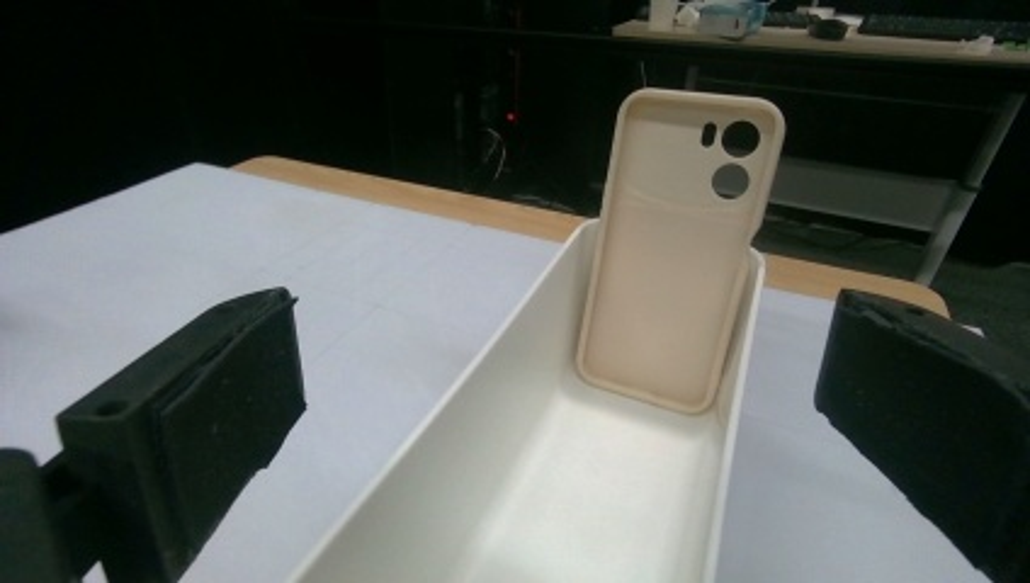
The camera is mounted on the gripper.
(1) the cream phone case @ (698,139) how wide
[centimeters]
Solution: About 7.9 cm
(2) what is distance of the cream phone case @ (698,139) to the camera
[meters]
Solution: About 0.269 m
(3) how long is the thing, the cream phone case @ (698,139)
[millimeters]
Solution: About 170 mm
